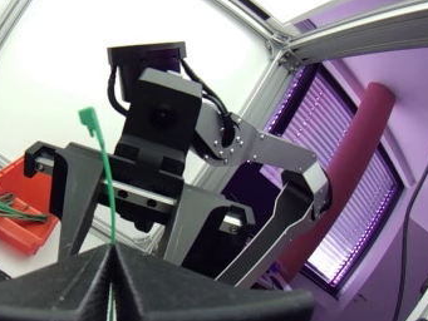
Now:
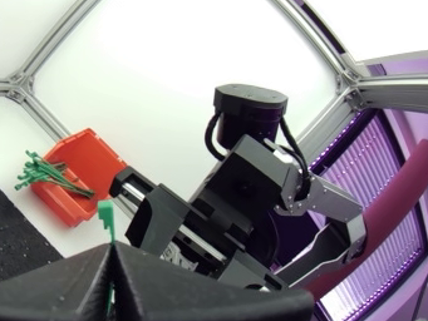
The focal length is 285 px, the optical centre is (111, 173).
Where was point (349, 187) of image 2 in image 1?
[307, 147]
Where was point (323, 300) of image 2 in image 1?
[310, 260]
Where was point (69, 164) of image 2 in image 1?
[17, 194]
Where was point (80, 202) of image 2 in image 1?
[33, 229]
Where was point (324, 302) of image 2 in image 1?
[312, 262]
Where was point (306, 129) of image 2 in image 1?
[247, 101]
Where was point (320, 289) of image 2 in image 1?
[303, 251]
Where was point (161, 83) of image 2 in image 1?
[90, 92]
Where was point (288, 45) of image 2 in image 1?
[210, 25]
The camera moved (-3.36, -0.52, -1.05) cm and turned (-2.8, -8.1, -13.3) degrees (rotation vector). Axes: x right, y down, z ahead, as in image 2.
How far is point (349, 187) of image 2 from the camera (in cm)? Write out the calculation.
Same point in image 1: (307, 147)
Lens distortion: too large to triangulate
Estimated depth ≈ 201.4 cm
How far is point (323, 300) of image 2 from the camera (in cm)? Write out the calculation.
Same point in image 1: (310, 260)
Lens distortion: too large to triangulate
Estimated depth ≈ 220.7 cm
